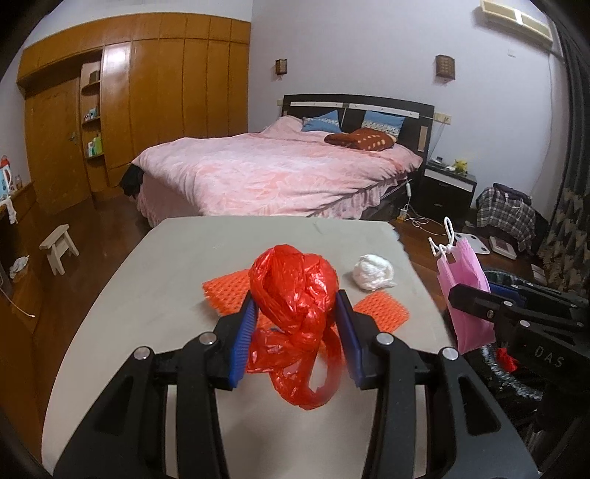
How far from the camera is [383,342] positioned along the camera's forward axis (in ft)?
0.235

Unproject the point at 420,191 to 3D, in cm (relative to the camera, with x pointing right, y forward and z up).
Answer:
(108.5, 174.7, 44.6)

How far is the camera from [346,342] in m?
0.084

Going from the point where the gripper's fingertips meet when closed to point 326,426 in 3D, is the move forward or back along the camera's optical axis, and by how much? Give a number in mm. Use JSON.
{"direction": "forward", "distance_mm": 34}

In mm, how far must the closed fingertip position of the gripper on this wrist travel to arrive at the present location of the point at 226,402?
157

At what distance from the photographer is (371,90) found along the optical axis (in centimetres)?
196.2

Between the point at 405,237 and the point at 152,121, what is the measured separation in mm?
3152

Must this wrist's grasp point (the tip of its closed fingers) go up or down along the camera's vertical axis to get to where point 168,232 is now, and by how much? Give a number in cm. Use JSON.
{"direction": "up", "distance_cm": 5.6}

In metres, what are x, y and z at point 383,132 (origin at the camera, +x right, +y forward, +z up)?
(0.799, 1.807, 1.011)

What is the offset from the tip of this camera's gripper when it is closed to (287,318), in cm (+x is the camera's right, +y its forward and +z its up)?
(-0.4, -3.1, 0.0)

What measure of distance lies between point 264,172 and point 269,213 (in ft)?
0.651

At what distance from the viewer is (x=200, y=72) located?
2348 mm

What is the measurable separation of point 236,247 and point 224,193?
29.6 centimetres

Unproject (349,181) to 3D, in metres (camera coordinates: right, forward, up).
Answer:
(0.243, 0.999, 0.275)

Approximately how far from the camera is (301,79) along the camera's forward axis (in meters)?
2.435

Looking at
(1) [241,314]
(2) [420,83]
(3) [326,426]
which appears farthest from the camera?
(2) [420,83]

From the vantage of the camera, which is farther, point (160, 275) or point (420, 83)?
point (420, 83)

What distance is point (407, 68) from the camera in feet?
5.192

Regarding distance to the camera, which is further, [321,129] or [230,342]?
[321,129]

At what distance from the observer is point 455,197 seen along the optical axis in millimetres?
1536

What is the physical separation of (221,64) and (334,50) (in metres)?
1.720

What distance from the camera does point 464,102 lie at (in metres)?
1.378

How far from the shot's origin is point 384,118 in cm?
187.9

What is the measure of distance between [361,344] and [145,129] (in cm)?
325.3

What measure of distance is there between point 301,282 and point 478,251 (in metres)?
1.841

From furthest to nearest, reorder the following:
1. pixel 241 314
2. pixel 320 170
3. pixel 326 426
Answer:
pixel 320 170 > pixel 326 426 > pixel 241 314
